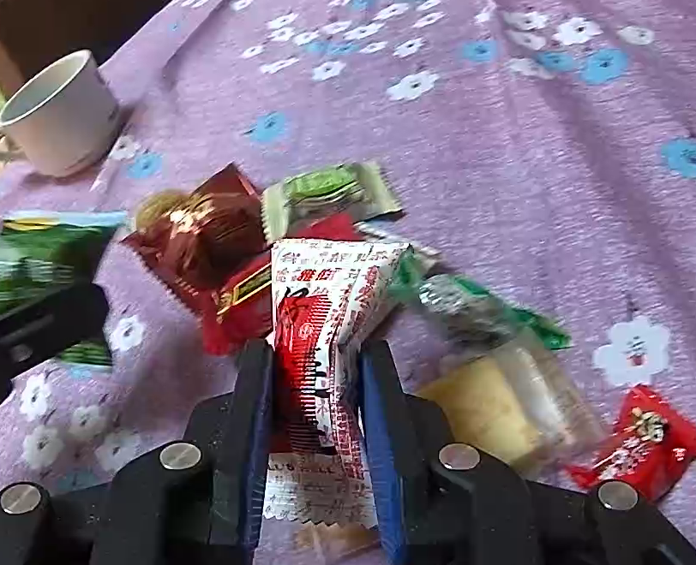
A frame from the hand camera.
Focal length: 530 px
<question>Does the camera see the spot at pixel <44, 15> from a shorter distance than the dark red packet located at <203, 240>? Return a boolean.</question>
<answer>false</answer>
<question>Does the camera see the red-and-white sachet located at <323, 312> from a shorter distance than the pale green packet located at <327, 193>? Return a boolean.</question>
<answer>true</answer>
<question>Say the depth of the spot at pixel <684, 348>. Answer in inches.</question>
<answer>around 5.5 in</answer>
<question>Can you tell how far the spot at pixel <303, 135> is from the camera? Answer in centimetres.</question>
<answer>around 27.5 cm</answer>
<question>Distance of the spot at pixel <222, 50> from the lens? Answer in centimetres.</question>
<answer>around 39.0 cm</answer>
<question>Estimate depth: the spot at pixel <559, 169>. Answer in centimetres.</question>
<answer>around 19.5 cm</answer>
